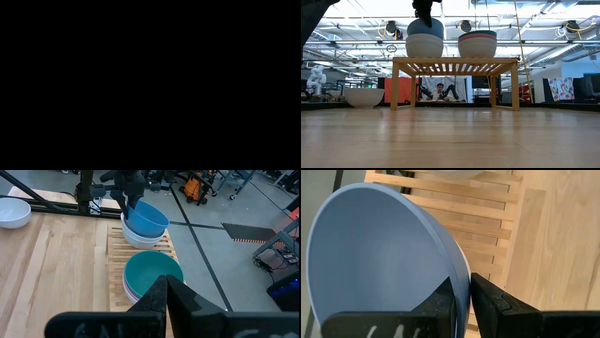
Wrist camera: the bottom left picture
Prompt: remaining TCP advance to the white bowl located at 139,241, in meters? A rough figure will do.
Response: 0.36 m.

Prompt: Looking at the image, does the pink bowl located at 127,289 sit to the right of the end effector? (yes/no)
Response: No.

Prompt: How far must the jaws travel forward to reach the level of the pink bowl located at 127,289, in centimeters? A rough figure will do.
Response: 21 cm.

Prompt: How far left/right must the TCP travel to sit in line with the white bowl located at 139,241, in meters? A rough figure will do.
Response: Left: 0.04 m.

